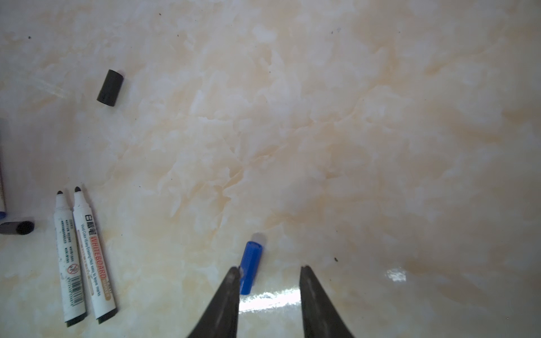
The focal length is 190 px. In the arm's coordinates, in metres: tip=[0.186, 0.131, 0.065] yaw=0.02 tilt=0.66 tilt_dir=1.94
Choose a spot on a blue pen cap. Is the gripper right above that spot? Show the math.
Blue pen cap: pixel (254, 248)
Spot straight below the gripper: (286, 248)
Error right in the picture ≈ -0.022 m
Error up in the picture ≈ 0.002 m
Picture right, in the arm's axes = (cos(yaw), sin(yaw)) = (cos(0.02), sin(0.02)) = (1.000, 0.020)
Picture up, in the arm's axes = (-sin(yaw), cos(yaw)) = (-0.020, 1.000)
Move = error right × picture right + error up × picture up = -0.022 × (1.000, 0.020) + 0.002 × (-0.020, 1.000) = (-0.022, 0.002) m
Goal = tip + move = (0.186, 0.131) + (-0.022, 0.002) = (0.164, 0.133) m
Length of the move = √((-0.022)² + 0.002²) = 0.022 m
Lined up (within 0.02 m)? 0.022 ≥ 0.02, so no
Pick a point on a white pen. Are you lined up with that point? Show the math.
White pen: pixel (104, 305)
Spot straight below the gripper: (286, 248)
Error right in the picture ≈ -0.164 m
Error up in the picture ≈ -0.051 m
Picture right, in the arm's axes = (cos(yaw), sin(yaw)) = (cos(0.02), sin(0.02)) = (1.000, 0.020)
Picture up, in the arm's axes = (-sin(yaw), cos(yaw)) = (-0.020, 1.000)
Move = error right × picture right + error up × picture up = -0.164 × (1.000, 0.020) + (-0.051) × (-0.020, 1.000) = (-0.163, -0.054) m
Goal = tip + move = (0.186, 0.131) + (-0.163, -0.054) = (0.023, 0.077) m
Length of the move = √((-0.163)² + (-0.054)²) = 0.172 m
Lined up (within 0.02 m)? 0.172 ≥ 0.02, so no
